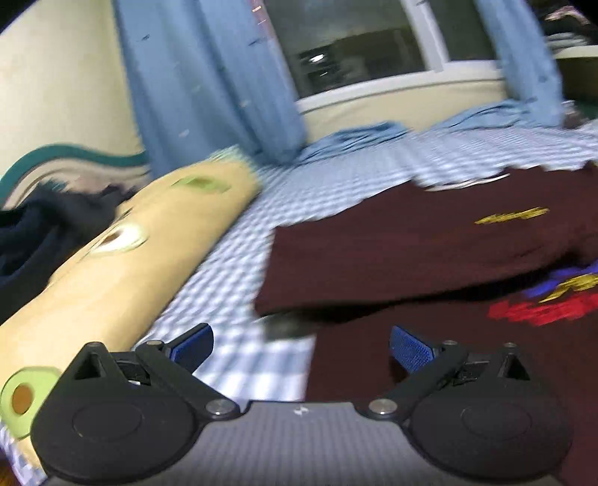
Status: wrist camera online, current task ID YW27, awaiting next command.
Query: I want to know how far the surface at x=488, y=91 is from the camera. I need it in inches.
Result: ~38.9 in
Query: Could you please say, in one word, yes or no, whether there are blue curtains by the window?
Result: Yes
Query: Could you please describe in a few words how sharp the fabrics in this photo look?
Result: Somewhat soft and blurry
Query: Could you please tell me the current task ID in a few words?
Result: Task ID YW27
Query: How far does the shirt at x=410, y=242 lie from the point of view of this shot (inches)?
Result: ~12.5 in
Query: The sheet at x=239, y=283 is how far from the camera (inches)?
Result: ~15.1 in
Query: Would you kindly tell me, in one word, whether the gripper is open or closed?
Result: Open
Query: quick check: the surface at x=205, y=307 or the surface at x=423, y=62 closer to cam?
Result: The surface at x=205, y=307
